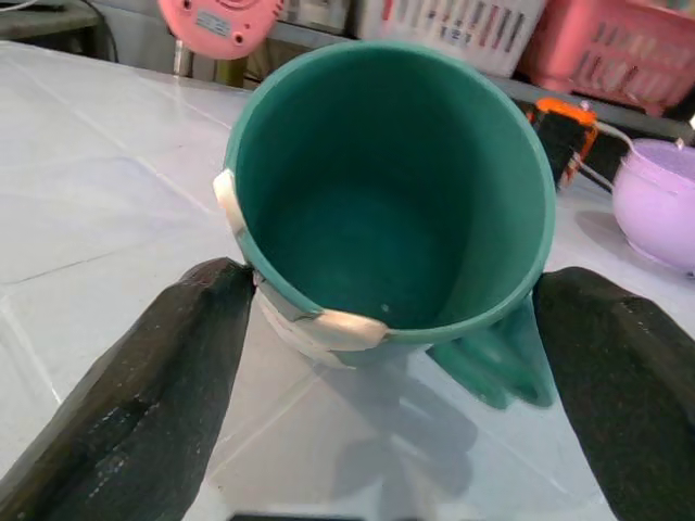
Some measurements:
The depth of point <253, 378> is 159 mm.
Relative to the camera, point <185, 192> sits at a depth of 273 mm.
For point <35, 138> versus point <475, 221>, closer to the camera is point <475, 221>.
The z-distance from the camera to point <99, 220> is 224 mm.
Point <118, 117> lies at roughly 364 mm from the camera.
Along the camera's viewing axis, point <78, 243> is 204 mm out.
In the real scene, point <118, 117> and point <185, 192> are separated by 148 mm, point to point.
